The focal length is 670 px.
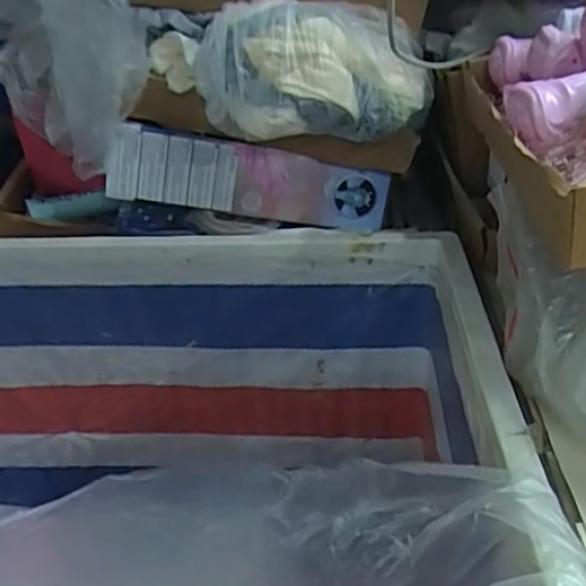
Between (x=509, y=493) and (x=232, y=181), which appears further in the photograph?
(x=232, y=181)

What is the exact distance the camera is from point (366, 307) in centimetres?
78.4

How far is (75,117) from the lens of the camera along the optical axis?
0.80 metres

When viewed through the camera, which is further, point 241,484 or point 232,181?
point 232,181

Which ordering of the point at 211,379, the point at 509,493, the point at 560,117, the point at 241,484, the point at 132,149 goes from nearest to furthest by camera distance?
the point at 509,493, the point at 560,117, the point at 241,484, the point at 132,149, the point at 211,379

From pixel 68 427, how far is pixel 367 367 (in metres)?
0.41

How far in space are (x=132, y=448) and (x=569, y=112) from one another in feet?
2.24

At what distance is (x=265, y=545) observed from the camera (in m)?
0.53

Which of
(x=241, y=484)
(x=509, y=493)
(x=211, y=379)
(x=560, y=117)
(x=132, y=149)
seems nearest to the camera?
(x=509, y=493)

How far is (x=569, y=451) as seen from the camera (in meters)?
0.49

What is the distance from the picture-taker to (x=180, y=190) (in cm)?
79.7

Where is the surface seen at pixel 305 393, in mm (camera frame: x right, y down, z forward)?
(16, 126, 844)

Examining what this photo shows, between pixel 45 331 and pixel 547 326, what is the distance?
589 millimetres

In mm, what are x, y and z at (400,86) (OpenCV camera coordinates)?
(110, -212, 694)

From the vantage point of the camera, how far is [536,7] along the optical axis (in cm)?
73.4

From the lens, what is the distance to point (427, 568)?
43.1 cm

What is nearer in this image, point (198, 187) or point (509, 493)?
point (509, 493)

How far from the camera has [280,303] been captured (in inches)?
30.96

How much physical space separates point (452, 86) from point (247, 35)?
9.05 inches

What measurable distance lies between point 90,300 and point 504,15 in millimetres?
568

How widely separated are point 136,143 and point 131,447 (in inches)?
16.05

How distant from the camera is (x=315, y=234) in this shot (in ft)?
2.52

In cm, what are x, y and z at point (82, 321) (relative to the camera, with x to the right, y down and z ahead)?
(-25.1, 3.4, 81.1)
